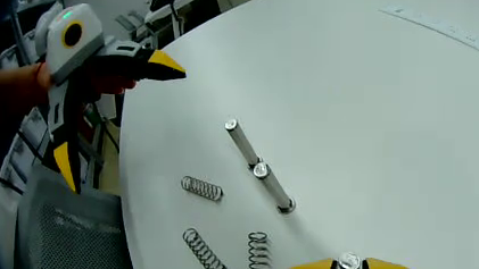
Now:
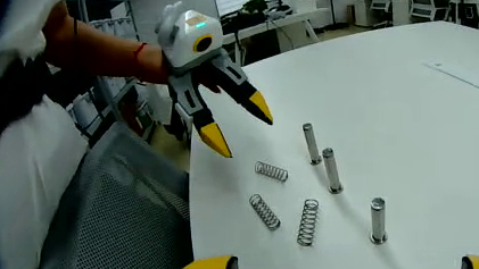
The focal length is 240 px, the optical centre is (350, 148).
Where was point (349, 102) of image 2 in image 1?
[291, 69]
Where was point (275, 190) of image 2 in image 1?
[211, 214]
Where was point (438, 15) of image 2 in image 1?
out of view
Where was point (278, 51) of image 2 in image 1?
[215, 14]
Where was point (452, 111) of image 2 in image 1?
[424, 71]
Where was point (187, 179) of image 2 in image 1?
[120, 211]
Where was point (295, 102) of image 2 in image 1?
[225, 78]
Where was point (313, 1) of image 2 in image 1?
out of view
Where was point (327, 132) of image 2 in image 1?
[265, 116]
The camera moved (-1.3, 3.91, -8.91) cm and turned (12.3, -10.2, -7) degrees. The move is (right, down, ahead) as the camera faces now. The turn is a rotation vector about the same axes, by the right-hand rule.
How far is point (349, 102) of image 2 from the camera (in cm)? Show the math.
In image 1: (291, 69)
Lens distortion: too large to triangulate
Depth by eye ≈ 44.6 cm
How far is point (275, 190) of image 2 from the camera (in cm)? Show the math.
In image 1: (211, 214)
Lens distortion: too large to triangulate
Depth by eye ≈ 29.1 cm
